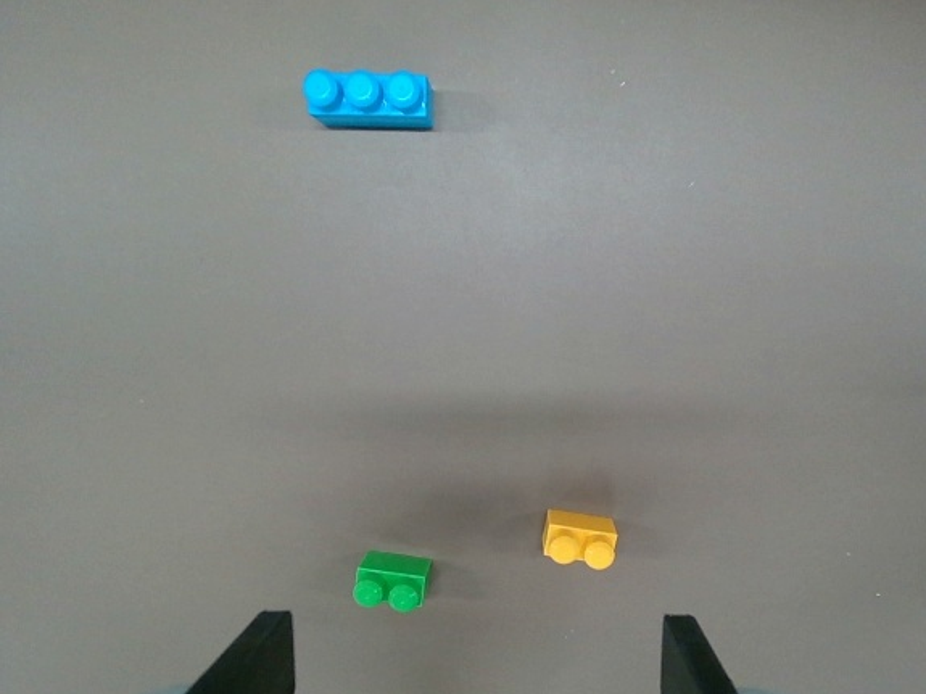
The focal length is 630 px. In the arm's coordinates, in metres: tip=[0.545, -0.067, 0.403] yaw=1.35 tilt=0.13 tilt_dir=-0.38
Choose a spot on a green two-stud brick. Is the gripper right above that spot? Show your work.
Green two-stud brick: at (395, 578)
Going straight down, the gripper lands at: (517, 365)
Gap right in the image ≈ -0.113 m
Gap up in the image ≈ -0.185 m
Image right, in the arm's axes = (cos(yaw), sin(yaw)) = (cos(1.35), sin(1.35)) = (0.219, 0.976)
Image up, in the arm's axes = (-sin(yaw), cos(yaw)) = (-0.976, 0.219)
Move = gap right × image right + gap up × image up = -0.113 × (0.219, 0.976) + (-0.185) × (-0.976, 0.219) = (0.156, -0.151) m
Goal = tip + move = (0.545, -0.067) + (0.156, -0.151) = (0.701, -0.218) m
Length of the move = √(0.156² + (-0.151)²) = 0.217 m
Lined up (within 0.02 m)? 0.217 ≥ 0.02, so no
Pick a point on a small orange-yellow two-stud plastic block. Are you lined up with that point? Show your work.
Small orange-yellow two-stud plastic block: at (574, 537)
Going straight down, the gripper lands at: (517, 365)
Gap right in the image ≈ 0.048 m
Gap up in the image ≈ -0.149 m
Image right, in the arm's axes = (cos(yaw), sin(yaw)) = (cos(1.35), sin(1.35)) = (0.219, 0.976)
Image up, in the arm's axes = (-sin(yaw), cos(yaw)) = (-0.976, 0.219)
Move = gap right × image right + gap up × image up = 0.048 × (0.219, 0.976) + (-0.149) × (-0.976, 0.219) = (0.156, 0.014) m
Goal = tip + move = (0.545, -0.067) + (0.156, 0.014) = (0.701, -0.053) m
Length of the move = √(0.156² + 0.014²) = 0.157 m
Lined up (within 0.02 m)? 0.157 ≥ 0.02, so no
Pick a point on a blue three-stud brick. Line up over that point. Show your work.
Blue three-stud brick: at (351, 99)
Going straight down, the gripper lands at: (517, 365)
Gap right in the image ≈ -0.123 m
Gap up in the image ≈ 0.218 m
Image right, in the arm's axes = (cos(yaw), sin(yaw)) = (cos(1.35), sin(1.35)) = (0.219, 0.976)
Image up, in the arm's axes = (-sin(yaw), cos(yaw)) = (-0.976, 0.219)
Move = gap right × image right + gap up × image up = -0.123 × (0.219, 0.976) + 0.218 × (-0.976, 0.219) = (-0.240, -0.072) m
Goal = tip + move = (0.545, -0.067) + (-0.240, -0.072) = (0.305, -0.139) m
Length of the move = √((-0.240)² + (-0.072)²) = 0.251 m
Lined up before moving (within 0.02 m)? 0.251 ≥ 0.02, so no
